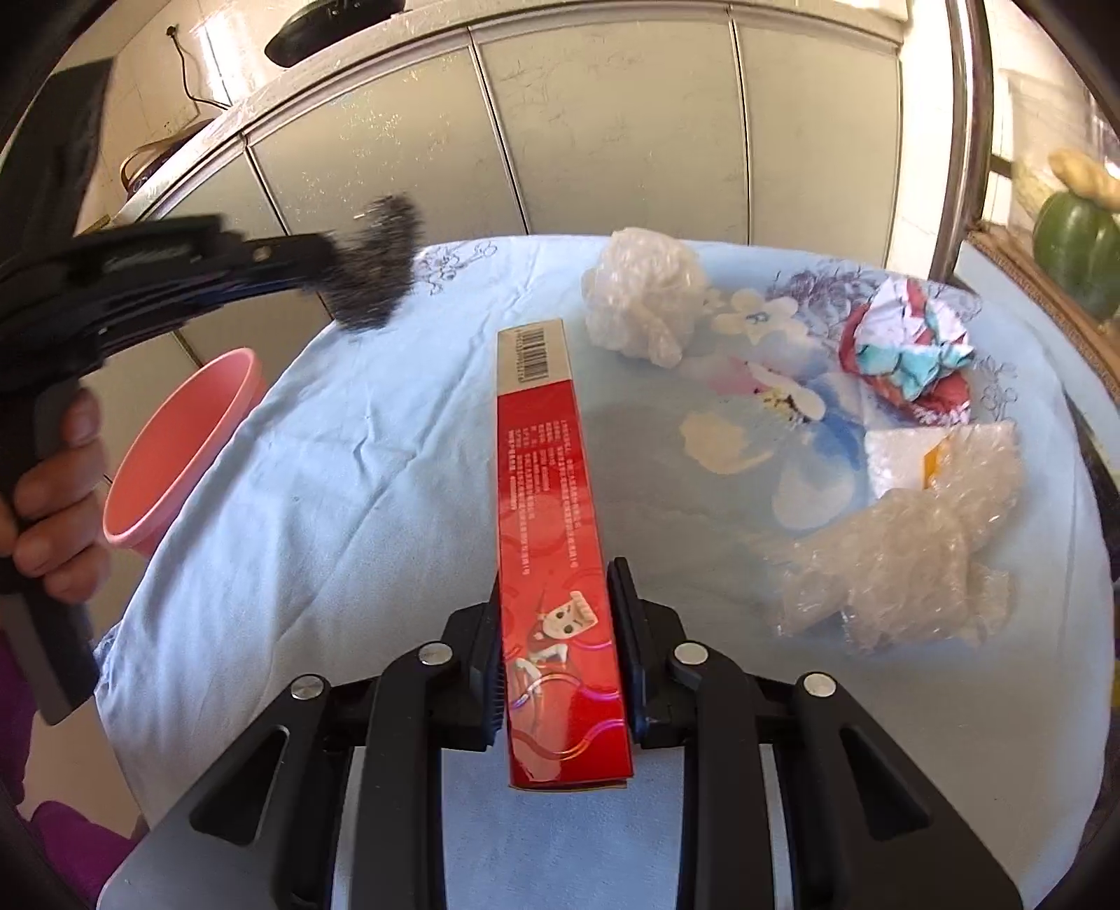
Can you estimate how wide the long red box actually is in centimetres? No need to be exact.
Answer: 2 cm.
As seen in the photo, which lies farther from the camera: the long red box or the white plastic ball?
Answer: The white plastic ball.
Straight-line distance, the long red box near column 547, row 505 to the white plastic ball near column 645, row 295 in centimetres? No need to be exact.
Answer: 11 cm.
